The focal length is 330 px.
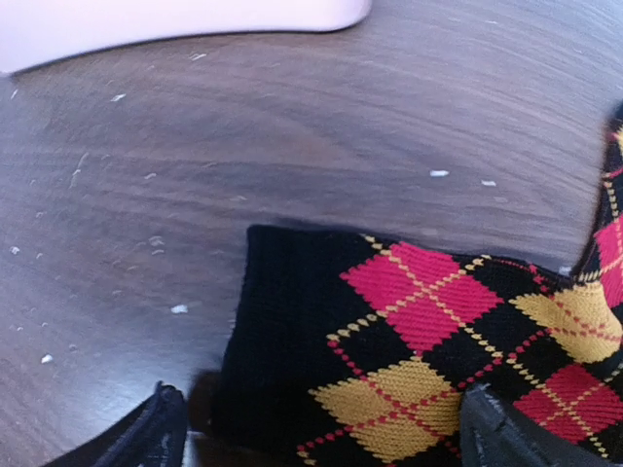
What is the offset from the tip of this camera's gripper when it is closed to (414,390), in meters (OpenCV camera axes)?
(0.029, -0.005, 0.000)

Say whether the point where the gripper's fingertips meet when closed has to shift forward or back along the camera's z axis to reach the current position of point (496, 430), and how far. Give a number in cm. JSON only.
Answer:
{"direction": "back", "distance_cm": 2.4}

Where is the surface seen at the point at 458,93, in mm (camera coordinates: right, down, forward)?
(66, -63, 134)

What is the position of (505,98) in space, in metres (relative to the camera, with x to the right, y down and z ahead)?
(0.092, -0.064, 0.133)

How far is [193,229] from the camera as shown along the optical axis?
118 millimetres

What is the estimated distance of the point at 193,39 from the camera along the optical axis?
0.153 metres

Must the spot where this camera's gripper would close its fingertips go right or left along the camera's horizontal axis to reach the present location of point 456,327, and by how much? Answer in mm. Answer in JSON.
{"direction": "right", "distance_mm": 44}

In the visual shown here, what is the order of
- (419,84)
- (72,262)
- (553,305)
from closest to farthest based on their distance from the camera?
(553,305), (72,262), (419,84)

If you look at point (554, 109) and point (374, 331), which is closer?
point (374, 331)

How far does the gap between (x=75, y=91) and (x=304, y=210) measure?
162mm

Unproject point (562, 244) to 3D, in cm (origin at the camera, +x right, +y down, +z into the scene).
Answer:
(10.1, 0.6, 11.0)

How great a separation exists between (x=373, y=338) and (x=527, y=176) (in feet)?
0.308

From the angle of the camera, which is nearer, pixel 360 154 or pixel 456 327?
pixel 456 327

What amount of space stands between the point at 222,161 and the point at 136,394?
0.096m

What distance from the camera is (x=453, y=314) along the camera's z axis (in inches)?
3.91

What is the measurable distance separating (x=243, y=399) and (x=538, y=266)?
117 millimetres

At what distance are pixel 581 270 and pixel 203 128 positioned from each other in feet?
0.562

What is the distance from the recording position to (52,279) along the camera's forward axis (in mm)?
113

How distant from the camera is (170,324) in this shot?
0.107m

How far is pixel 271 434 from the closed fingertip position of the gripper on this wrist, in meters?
0.020

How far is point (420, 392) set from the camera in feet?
0.301

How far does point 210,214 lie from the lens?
0.119 m

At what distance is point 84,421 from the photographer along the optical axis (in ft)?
0.309

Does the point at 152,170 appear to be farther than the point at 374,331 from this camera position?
Yes

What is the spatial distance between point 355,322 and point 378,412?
0.099ft

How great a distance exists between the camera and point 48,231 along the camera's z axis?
12.1cm

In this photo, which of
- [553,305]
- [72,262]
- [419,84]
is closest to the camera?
[553,305]
